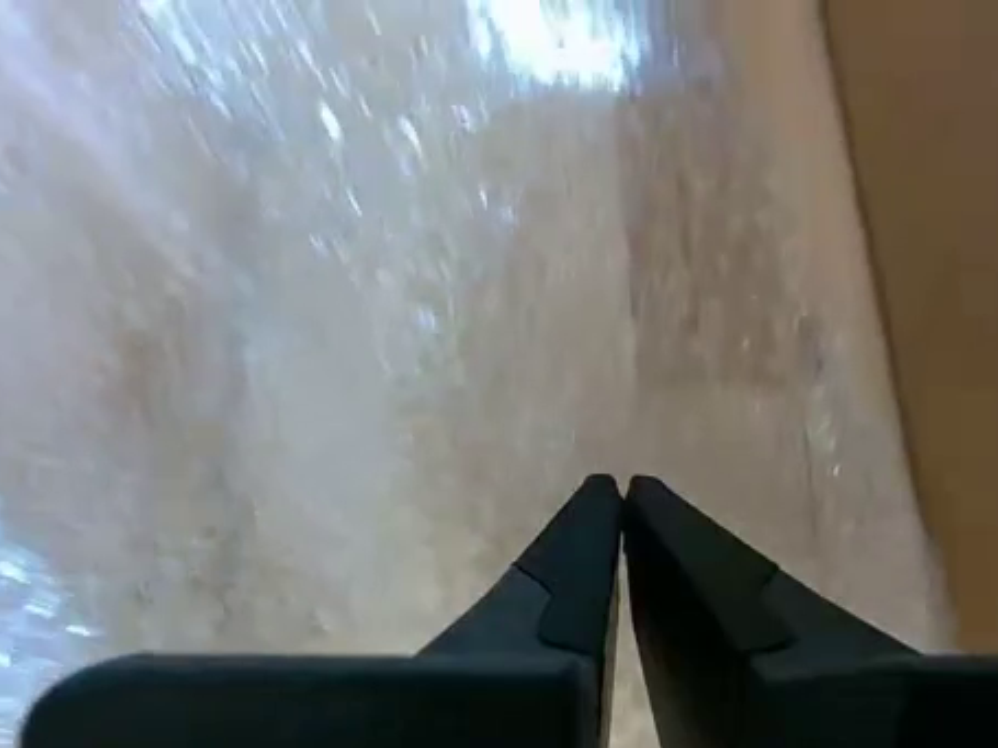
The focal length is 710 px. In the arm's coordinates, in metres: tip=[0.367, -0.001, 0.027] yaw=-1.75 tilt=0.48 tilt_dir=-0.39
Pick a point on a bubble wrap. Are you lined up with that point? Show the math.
Bubble wrap: pixel (347, 264)
Spot straight below the gripper: (606, 508)
Gap right in the image ~ -0.053 m
Gap up in the image ~ 0.049 m
Image right, in the arm's axes = (cos(yaw), sin(yaw)) = (cos(-1.75), sin(-1.75)) = (-0.178, -0.984)
Image up, in the arm's axes = (-sin(yaw), cos(yaw)) = (0.984, -0.178)
Move = gap right * image right + gap up * image up = -0.053 * (-0.178, -0.984) + 0.049 * (0.984, -0.178) = (0.058, 0.043) m
New position = tip + move = (0.367, -0.001) + (0.058, 0.043) = (0.425, 0.042) m
Distance to move = sqrt(0.058**2 + 0.043**2) = 0.072 m
Lined up (within 0.02 m)? 0.072 >= 0.02, so no
